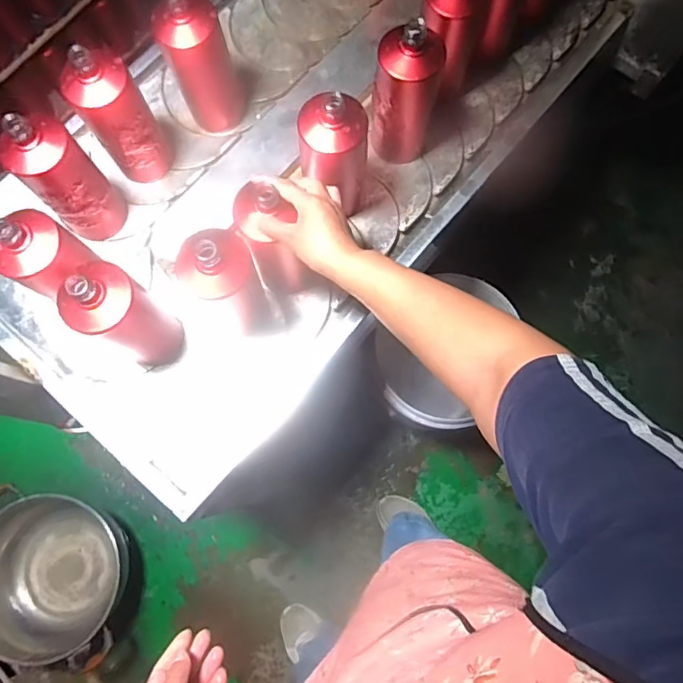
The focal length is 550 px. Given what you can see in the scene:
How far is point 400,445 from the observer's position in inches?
53.82

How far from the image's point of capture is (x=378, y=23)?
0.862 meters

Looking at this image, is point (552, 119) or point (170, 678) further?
point (552, 119)

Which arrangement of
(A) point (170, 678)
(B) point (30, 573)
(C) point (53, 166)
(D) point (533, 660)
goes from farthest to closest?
(B) point (30, 573), (C) point (53, 166), (A) point (170, 678), (D) point (533, 660)

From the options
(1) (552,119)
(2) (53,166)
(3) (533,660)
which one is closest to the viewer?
(3) (533,660)

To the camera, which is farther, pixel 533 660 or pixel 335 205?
pixel 335 205

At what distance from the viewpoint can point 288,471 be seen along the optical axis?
4.343ft

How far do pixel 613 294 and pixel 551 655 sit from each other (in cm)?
140.7

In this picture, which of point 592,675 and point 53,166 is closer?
point 592,675

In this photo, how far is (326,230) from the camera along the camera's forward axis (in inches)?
21.76

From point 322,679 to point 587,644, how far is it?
61.0 cm

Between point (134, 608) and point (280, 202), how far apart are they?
114.1cm

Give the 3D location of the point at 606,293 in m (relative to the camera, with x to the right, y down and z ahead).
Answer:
(0.714, -0.128, 1.470)

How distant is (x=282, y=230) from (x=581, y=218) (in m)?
1.165

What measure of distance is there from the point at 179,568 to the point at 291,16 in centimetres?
120.2

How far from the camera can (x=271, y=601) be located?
128.4cm

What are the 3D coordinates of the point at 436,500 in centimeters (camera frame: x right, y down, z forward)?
(23.3, 39.1, 134.3)

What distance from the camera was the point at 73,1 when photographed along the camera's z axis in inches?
53.53

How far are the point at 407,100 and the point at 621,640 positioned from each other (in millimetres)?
645

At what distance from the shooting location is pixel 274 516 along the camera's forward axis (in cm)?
131.9

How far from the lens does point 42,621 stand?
1163mm

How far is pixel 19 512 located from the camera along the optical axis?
1252 millimetres

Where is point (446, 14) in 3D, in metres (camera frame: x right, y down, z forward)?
(0.131, -0.409, 0.681)
